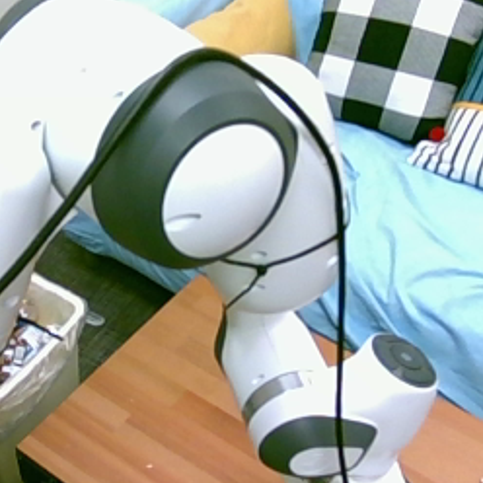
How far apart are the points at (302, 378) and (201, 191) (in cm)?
39.0
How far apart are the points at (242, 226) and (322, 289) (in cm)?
19.1
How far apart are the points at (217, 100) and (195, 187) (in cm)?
4.0
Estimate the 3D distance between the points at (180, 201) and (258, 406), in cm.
39.4
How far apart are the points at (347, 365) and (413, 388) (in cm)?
6.0
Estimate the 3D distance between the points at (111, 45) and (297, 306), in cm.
24.2
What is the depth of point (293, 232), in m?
0.47
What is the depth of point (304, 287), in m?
0.52
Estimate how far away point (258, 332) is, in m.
0.74
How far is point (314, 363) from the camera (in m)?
0.72
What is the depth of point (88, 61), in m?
0.38
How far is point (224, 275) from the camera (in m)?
0.53
